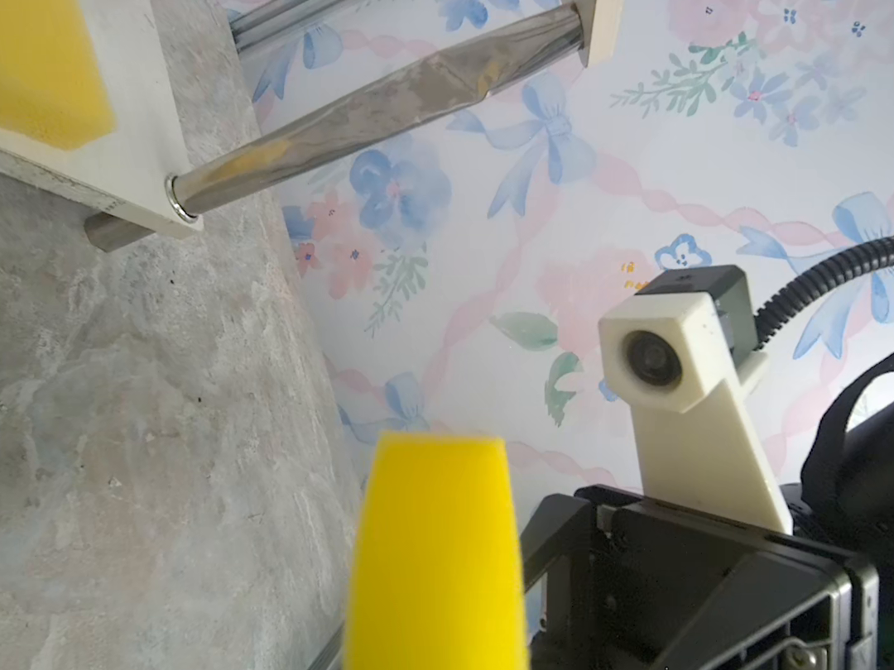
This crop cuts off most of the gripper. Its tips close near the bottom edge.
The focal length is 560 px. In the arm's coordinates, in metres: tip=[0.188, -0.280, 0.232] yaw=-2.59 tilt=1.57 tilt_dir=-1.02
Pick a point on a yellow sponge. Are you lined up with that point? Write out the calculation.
Yellow sponge: pixel (15, 75)
Spot straight below the gripper: left of the image
Gap right in the image ≈ -0.130 m (measured in the arm's xy plane; from this camera angle, the point appears right of the landing spot)
Gap up in the image ≈ 0.187 m
Image right, in the arm's axes = (cos(yaw), sin(yaw)) = (cos(-2.59), sin(-2.59)) = (-0.852, -0.524)
Image up, in the arm's axes = (-sin(yaw), cos(yaw)) = (0.524, -0.852)
Move = gap right × image right + gap up × image up = -0.130 × (-0.852, -0.524) + 0.187 × (0.524, -0.852) = (0.209, -0.091) m
Target = tip + move = (0.188, -0.280) + (0.209, -0.091) = (0.397, -0.371) m
Distance to move = √(0.209² + (-0.091)²) = 0.228 m
Lined up (within 0.02 m)? 0.228 ≥ 0.02, so no
